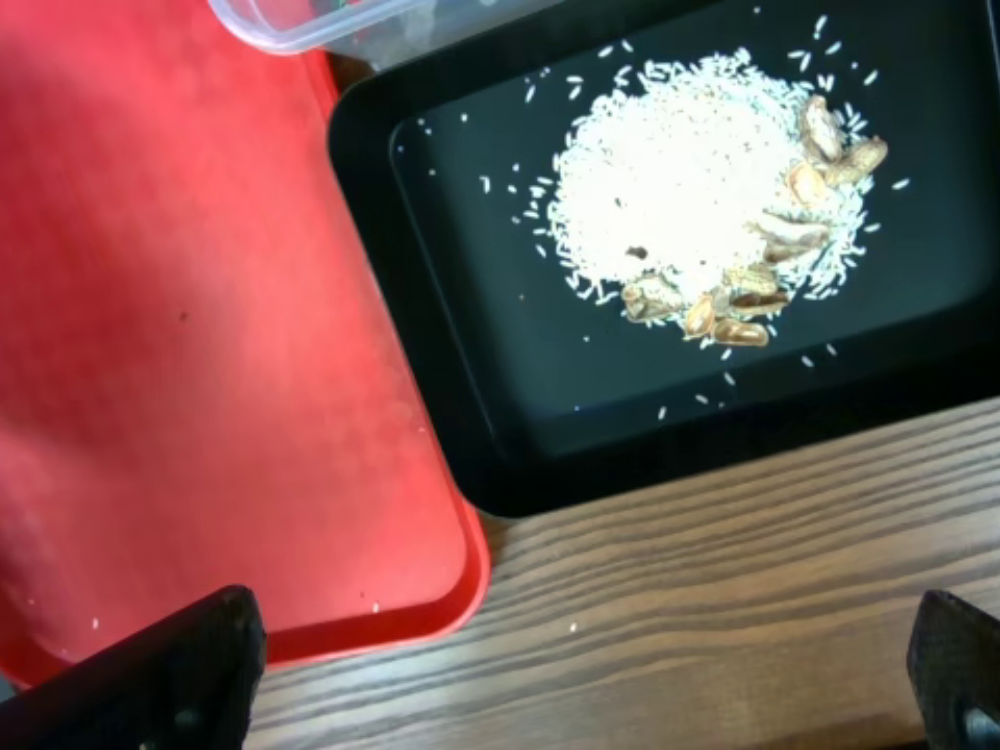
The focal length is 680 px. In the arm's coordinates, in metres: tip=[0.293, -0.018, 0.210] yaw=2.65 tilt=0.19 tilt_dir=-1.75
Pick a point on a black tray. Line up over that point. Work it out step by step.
Black tray: at (973, 313)
Going straight down, the gripper lands at: (616, 333)
Offset right in the image ≈ 0.153 m
Offset up in the image ≈ 0.013 m
Image right, in the arm's axes = (cos(yaw), sin(yaw)) = (cos(2.65), sin(2.65)) = (-0.882, 0.472)
Image up, in the arm's axes = (-sin(yaw), cos(yaw)) = (-0.472, -0.882)
Move = offset right * image right + offset up * image up = 0.153 * (-0.882, 0.472) + 0.013 * (-0.472, -0.882) = (-0.141, 0.061) m
Target = tip + move = (0.293, -0.018) + (-0.141, 0.061) = (0.152, 0.043) m
Length of the move = sqrt((-0.141)^2 + 0.061^2) = 0.154 m
Lined up already (within 0.02 m)? 0.154 >= 0.02, so no
